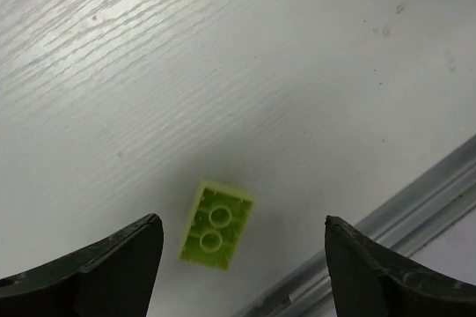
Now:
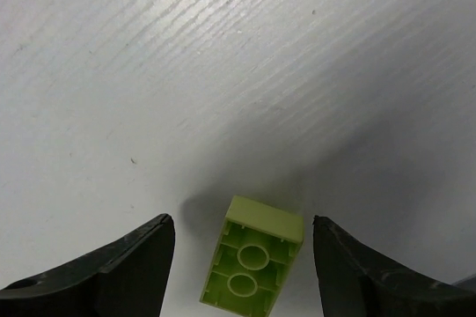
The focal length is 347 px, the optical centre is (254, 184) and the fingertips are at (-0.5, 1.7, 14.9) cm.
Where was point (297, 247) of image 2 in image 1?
[252, 205]
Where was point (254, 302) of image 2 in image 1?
[219, 255]
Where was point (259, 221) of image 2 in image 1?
[226, 187]
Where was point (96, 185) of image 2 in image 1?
[82, 174]
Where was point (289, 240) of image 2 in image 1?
[246, 200]
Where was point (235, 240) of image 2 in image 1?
[207, 205]
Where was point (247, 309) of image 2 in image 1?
[214, 261]
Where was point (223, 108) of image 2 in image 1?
[194, 114]
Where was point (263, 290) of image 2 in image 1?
[225, 245]
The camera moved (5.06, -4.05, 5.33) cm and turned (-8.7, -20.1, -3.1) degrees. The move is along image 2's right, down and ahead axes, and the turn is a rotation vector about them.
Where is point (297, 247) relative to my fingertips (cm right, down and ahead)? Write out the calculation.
Same point in image 1: (252, 205)
Lens distortion: small
With the camera's turn undone = (252, 205) rotated by (8.7, 20.1, 3.1) degrees = (379, 155)
Shift in y = 155 - 247 = -92 px
Pixels from centre = 155 - 184 = -29 px
Depth = (focal length * move down - pixels from centre * move ahead) / shift = (347 * (-4.05) - (-29) * 5.33) / (-92) = (-1405.35 - (-154.57)) / (-92) = -1250.78 / (-92) = 13.6 cm
Right of the camera = (x - centre x) * depth / focal length = (297 - 254) * 13.6 / 347 = 1.7 cm
Down from the camera = (y - centre y) * depth / focal length = (247 - 184) * 13.6 / 347 = 2.5 cm
From the fingertips = (right, down, depth) - fingertips = (1.7, 2.5, 13.6) - (-0.5, 1.7, 14.9) = (2.2, 0.8, -1.3) cm
Between the fingers? maybe
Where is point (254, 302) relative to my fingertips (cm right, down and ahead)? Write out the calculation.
Same point in image 1: (219, 255)
Lens distortion: small
With the camera's turn undone = (219, 255) rotated by (8.7, 20.1, 3.1) degrees = (340, 203)
Shift in y = 203 - 302 = -99 px
Pixels from centre = 203 - 184 = 19 px
Depth = (focal length * move down - pixels from centre * move ahead) / shift = (347 * (-4.05) - 19 * 5.33) / (-99) = (-1405.35 - 101.27) / (-99) = -1506.62 / (-99) = 15.2 cm
Right of the camera = (x - centre x) * depth / focal length = (254 - 254) * 15.2 / 347 = 0.0 cm
Down from the camera = (y - centre y) * depth / focal length = (302 - 184) * 15.2 / 347 = 5.2 cm
From the fingertips = (right, down, depth) - fingertips = (0.0, 5.2, 15.2) - (-0.5, 1.7, 14.9) = (0.5, 3.5, 0.3) cm
Between the fingers? no
